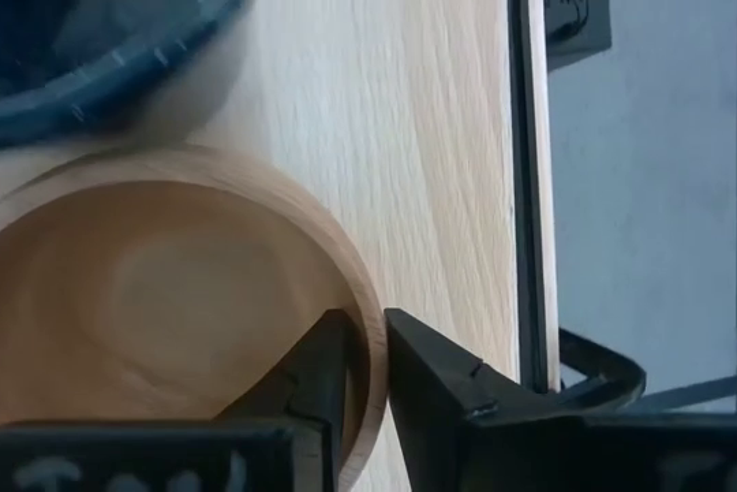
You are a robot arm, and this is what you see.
What's the approach-axis offset to the tan mug near 141,328 from the fingertips? -> Ignoring sideways offset, the tan mug near 141,328 is ahead of the fingertips along the approach axis by 0.7 inches.
Checking alignment with the tan mug near 141,328: does the arm go left or right? -> In this image, the tan mug near 141,328 sits on the gripper's left.
Which vertical adjustment, up or down in the camera picture, aims the jaws straight at the tan mug near 141,328? -> To aim directly at the tan mug near 141,328, the end effector must shift, in its own camera frame, down.
